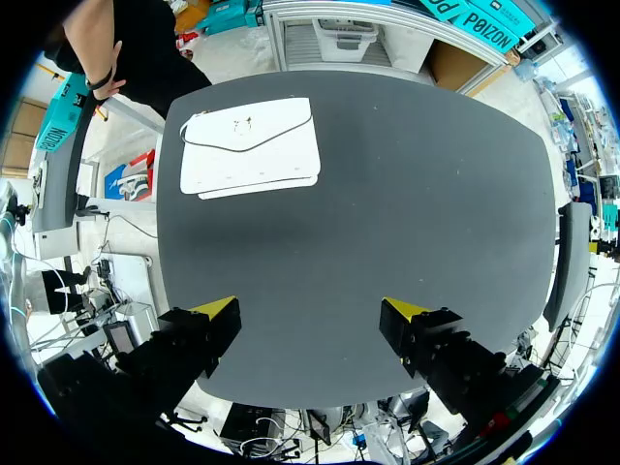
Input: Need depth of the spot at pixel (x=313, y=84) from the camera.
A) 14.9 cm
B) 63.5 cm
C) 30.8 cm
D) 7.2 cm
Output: C
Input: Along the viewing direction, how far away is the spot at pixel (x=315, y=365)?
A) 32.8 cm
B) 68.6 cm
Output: A
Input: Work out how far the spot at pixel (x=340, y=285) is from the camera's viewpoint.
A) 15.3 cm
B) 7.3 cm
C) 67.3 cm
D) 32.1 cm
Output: D
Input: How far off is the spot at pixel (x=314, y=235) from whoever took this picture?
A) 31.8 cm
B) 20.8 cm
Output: A
